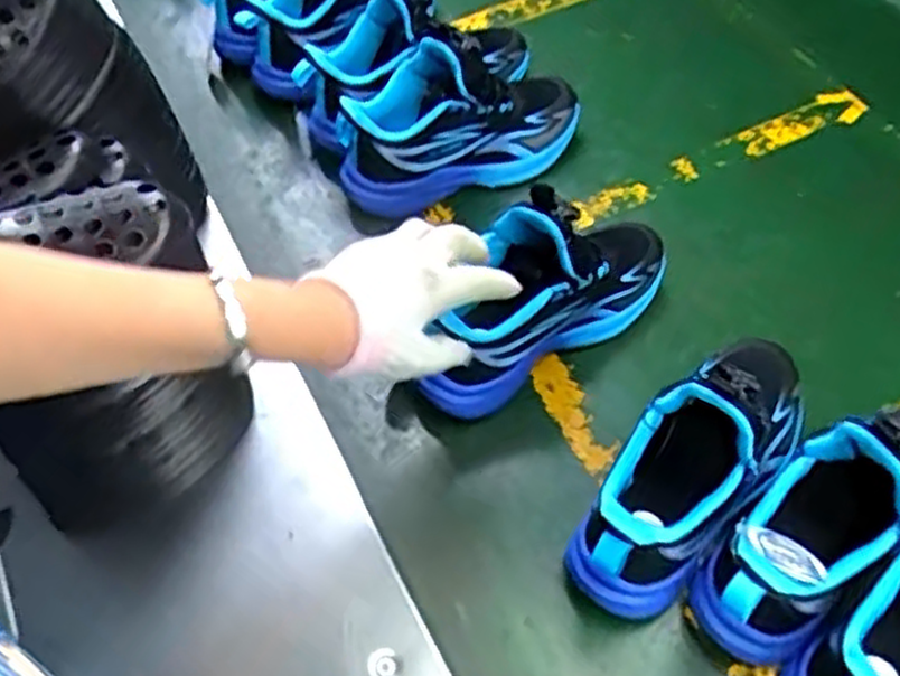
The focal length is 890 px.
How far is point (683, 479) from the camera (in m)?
0.54
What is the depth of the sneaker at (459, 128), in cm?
79.7
